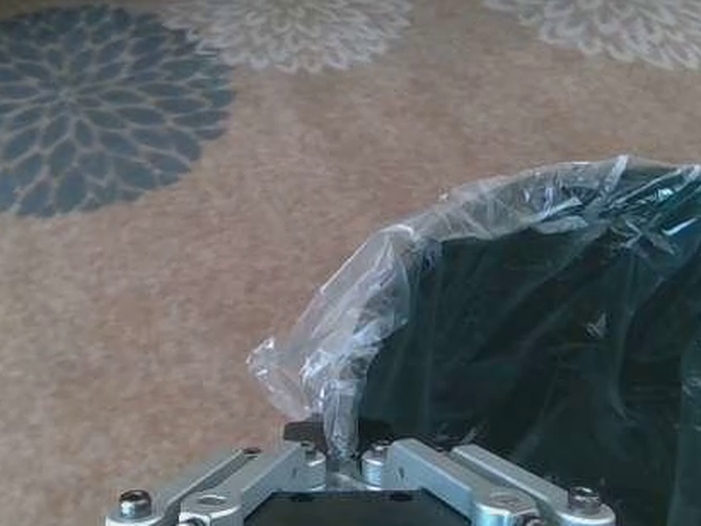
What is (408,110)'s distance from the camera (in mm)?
798

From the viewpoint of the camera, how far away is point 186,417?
0.523 metres

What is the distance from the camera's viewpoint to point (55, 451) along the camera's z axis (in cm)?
49.1

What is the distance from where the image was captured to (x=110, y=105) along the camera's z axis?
2.443 ft

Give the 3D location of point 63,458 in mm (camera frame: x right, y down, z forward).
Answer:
(-216, 148, 489)

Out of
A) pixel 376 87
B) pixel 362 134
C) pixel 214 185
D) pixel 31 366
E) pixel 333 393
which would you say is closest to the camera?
pixel 333 393

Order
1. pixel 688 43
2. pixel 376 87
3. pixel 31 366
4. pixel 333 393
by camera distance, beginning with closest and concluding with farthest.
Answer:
pixel 333 393 → pixel 31 366 → pixel 376 87 → pixel 688 43

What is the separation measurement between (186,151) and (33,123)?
0.174 meters

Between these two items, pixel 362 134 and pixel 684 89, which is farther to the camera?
pixel 684 89

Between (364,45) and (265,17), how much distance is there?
13.7 centimetres

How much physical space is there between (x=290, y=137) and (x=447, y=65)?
0.815 feet

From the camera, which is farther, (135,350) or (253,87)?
(253,87)

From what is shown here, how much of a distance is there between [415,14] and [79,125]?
47.7 centimetres

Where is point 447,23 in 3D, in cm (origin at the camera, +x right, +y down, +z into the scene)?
(13.0, -32.4, 92.7)

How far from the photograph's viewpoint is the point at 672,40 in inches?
37.92

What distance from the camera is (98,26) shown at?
2.741 ft

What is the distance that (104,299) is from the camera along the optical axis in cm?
58.1

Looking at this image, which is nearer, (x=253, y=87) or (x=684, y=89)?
(x=253, y=87)

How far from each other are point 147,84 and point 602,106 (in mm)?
548

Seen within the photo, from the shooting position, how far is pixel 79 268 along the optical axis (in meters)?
0.599

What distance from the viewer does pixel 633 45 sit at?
943 mm

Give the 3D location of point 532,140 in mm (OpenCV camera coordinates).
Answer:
(207, -139, 790)

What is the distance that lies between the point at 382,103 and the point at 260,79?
0.149m
